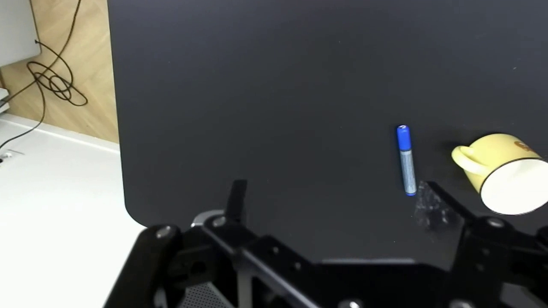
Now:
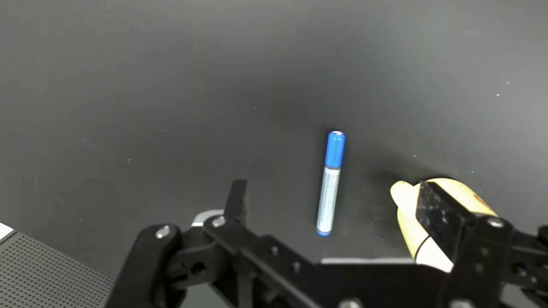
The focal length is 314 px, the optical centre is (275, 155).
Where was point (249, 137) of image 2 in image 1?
[342, 145]
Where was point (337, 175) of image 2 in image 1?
[410, 154]
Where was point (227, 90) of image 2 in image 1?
[320, 120]
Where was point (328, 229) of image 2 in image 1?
[413, 191]
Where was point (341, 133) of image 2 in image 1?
[405, 126]
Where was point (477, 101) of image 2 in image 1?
[500, 76]
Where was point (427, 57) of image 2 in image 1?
[453, 60]
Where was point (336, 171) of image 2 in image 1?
[409, 151]
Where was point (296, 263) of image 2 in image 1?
on the gripper
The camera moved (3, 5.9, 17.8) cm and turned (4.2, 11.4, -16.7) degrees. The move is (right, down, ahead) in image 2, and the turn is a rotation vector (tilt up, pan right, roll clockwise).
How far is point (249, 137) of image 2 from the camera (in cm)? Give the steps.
Match in image 1: (342, 145)
Lens distortion: small
With the camera's turn undone = (342, 145) rotated by (-4.2, -11.4, 16.7) degrees = (276, 178)
Shift in y = 178 − 137 = 41 px
Pixels from centre = 178 − 155 = 23 px
Depth = (focal length × move down − pixels from centre × move ahead) / shift = (314 × 5.9 − 23 × 17.8) / 41 = (1852.6 − 409.4) / 41 = 1443.2 / 41 = 35.2 cm
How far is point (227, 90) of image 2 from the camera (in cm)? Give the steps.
Match in image 1: (320, 120)
Lens distortion: small
With the camera's turn undone = (320, 120) rotated by (-4.2, -11.4, 16.7) degrees = (263, 148)
Shift in y = 148 − 90 = 58 px
Pixels from centre = 148 − 155 = -7 px
Depth = (focal length × move down − pixels from centre × move ahead) / shift = (314 × 5.9 − (-7) × 17.8) / 58 = (1852.6 − (-124.6)) / 58 = 1977.2 / 58 = 34.1 cm
